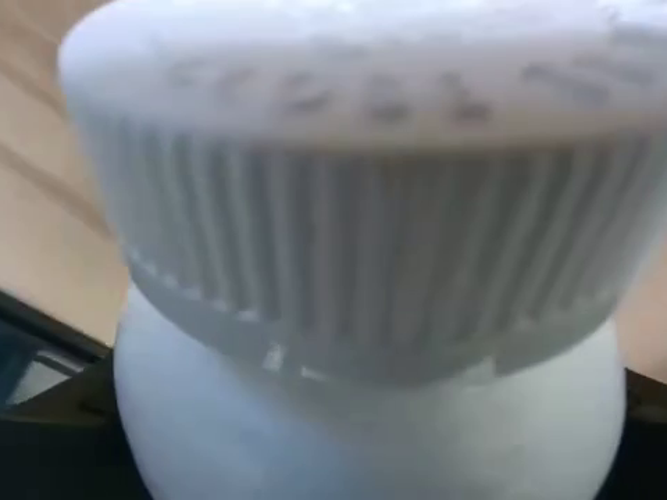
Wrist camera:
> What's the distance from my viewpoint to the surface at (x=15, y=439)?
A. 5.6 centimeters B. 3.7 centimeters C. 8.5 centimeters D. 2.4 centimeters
B. 3.7 centimeters
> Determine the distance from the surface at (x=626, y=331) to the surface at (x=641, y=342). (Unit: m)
0.006 meters
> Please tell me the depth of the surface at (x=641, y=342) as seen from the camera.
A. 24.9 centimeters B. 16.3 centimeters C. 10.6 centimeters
C. 10.6 centimeters
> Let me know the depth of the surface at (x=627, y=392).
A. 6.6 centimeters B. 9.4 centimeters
A. 6.6 centimeters
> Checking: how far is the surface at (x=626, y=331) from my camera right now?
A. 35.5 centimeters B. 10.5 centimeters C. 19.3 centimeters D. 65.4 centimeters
B. 10.5 centimeters
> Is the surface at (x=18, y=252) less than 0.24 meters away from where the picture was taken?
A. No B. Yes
B. Yes
